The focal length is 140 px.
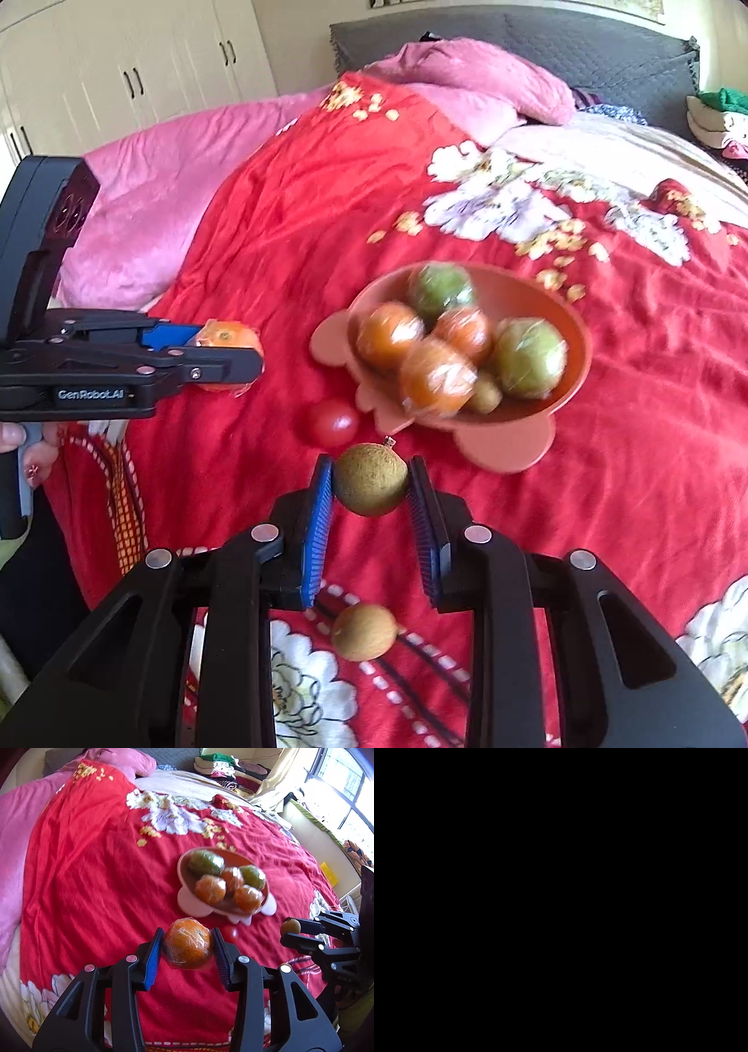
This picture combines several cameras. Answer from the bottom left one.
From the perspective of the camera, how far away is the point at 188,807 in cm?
37.1

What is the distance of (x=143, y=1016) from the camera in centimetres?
9.7

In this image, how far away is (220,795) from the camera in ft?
1.513

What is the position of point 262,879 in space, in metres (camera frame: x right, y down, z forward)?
(0.121, -0.029, 0.207)

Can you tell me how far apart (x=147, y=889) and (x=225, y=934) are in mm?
112

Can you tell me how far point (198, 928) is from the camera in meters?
0.108

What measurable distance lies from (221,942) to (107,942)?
0.111 m

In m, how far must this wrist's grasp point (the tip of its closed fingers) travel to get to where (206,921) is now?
0.052

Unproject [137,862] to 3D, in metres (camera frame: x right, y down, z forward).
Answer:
(-0.072, -0.050, 0.197)

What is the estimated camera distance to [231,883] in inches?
7.76

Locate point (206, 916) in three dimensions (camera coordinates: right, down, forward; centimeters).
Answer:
(2.4, 2.4, 17.8)

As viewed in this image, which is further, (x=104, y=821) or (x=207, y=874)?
(x=104, y=821)

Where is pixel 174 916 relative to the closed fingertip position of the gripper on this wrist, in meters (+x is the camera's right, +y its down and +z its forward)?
(-0.014, -0.012, 0.039)

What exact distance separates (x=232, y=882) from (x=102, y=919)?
0.577 feet

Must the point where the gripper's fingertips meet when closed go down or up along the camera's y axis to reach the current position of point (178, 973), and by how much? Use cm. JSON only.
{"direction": "down", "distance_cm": 4.3}

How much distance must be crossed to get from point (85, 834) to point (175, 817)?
0.665 feet

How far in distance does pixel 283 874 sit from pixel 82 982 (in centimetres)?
38.3

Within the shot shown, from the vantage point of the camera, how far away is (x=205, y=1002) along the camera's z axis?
12.0cm

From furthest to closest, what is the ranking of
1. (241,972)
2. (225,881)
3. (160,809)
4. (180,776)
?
1. (180,776)
2. (160,809)
3. (225,881)
4. (241,972)

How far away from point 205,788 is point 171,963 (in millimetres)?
921

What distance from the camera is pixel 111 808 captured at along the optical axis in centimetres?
25.5

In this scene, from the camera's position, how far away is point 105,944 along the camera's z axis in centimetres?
12.4

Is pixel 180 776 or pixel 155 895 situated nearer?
pixel 155 895

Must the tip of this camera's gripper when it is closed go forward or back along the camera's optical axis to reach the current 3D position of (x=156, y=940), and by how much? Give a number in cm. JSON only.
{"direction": "back", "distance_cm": 2.9}

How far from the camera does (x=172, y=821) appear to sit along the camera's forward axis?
286 mm

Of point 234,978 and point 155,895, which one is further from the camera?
point 155,895

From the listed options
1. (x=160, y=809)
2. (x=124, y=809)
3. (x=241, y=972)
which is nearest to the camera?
(x=241, y=972)
